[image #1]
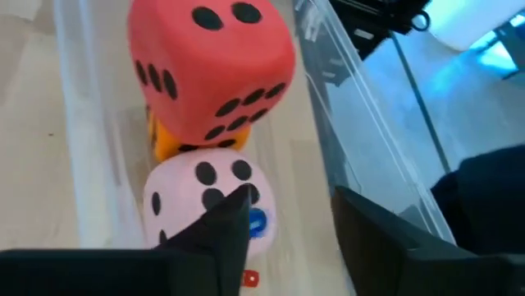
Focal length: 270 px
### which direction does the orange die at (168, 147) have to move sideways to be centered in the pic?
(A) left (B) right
(B) right

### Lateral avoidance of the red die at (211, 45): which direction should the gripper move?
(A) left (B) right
(B) right

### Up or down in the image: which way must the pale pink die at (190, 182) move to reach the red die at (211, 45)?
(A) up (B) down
(A) up

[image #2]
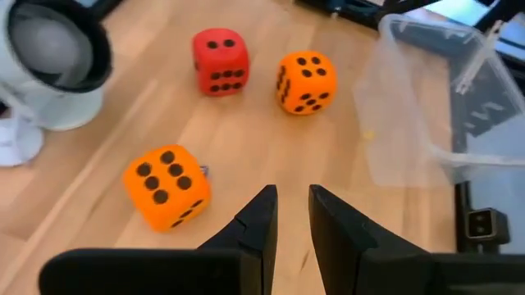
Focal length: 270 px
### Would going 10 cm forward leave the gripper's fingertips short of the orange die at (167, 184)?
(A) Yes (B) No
(A) Yes

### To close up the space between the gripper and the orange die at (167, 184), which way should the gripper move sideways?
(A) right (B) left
(B) left

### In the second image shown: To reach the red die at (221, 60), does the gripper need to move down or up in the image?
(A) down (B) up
(B) up

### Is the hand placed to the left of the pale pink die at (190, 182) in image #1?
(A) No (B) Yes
(A) No

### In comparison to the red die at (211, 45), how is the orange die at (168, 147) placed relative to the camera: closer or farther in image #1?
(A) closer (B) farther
(B) farther

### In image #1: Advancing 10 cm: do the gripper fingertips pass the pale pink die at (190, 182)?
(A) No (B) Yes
(B) Yes

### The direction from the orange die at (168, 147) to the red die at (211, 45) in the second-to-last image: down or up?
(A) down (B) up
(B) up

